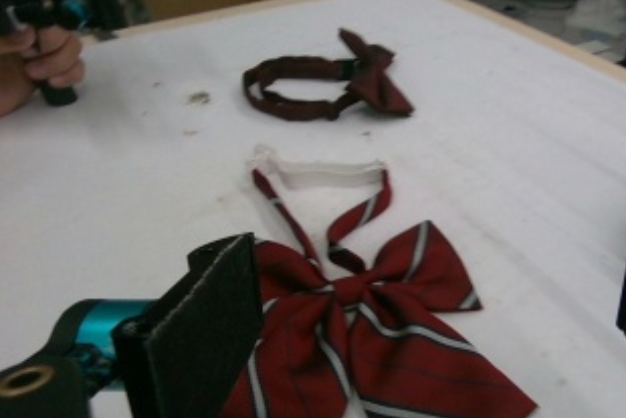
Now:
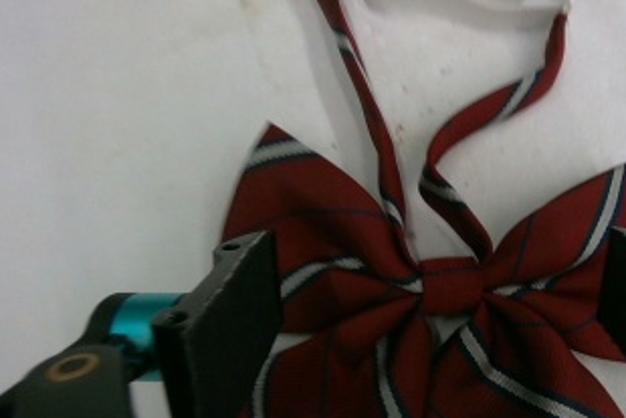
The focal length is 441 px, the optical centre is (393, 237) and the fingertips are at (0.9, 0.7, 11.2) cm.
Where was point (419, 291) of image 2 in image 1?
[331, 290]
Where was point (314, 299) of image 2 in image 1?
[277, 314]
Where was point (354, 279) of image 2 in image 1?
[297, 298]
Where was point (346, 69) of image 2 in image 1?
[278, 212]
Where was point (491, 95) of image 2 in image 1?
[356, 207]
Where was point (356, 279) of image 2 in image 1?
[298, 297]
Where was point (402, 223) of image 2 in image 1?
[319, 267]
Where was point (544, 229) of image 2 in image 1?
[390, 252]
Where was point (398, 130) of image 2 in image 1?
[313, 236]
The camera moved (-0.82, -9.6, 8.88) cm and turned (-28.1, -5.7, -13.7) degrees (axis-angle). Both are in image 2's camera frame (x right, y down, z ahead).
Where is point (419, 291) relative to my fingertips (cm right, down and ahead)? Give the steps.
Same point in image 1: (331, 290)
Lens distortion: small
With the camera's turn undone = (331, 290) rotated by (28.1, 5.7, 13.7) degrees = (389, 56)
Parallax in y = 56 − 291 = -235 px
Pixels from centre = 56 − 237 = -181 px
Depth = (focal length × move down − pixels from centre × move ahead) / parallax = (441 × (-9.6) − (-181) × 8.88) / (-235) = (-4233.6 − (-1607.28)) / (-235) = -2626.32 / (-235) = 11.2 cm
Right of the camera = (x − centre x) × depth / focal length = (419 − 393) × 11.2 / 441 = 0.7 cm
Down from the camera = (y − centre y) × depth / focal length = (291 − 237) × 11.2 / 441 = 1.4 cm
From the fingertips = (right, down, depth) − fingertips = (0.7, 1.4, 11.2) − (0.9, 0.7, 11.2) = (-0.2, 0.7, 0.0) cm
Between the fingers? yes
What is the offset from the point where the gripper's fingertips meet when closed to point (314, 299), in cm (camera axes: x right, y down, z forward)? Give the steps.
Same point in image 1: (277, 314)
Lens distortion: small
With the camera's turn undone = (277, 314) rotated by (28.1, 5.7, 13.7) degrees = (330, 69)
Parallax in y = 69 − 299 = -230 px
Pixels from centre = 69 − 237 = -168 px
Depth = (focal length × move down − pixels from centre × move ahead) / parallax = (441 × (-9.6) − (-168) × 8.88) / (-230) = (-4233.6 − (-1491.84)) / (-230) = -2741.76 / (-230) = 11.9 cm
Right of the camera = (x − centre x) × depth / focal length = (314 − 393) × 11.9 / 441 = -2.1 cm
Down from the camera = (y − centre y) × depth / focal length = (299 − 237) × 11.9 / 441 = 1.7 cm
From the fingertips = (right, down, depth) − fingertips = (-2.1, 1.7, 11.9) − (0.9, 0.7, 11.2) = (-3.0, 1.0, 0.7) cm
Between the fingers? maybe
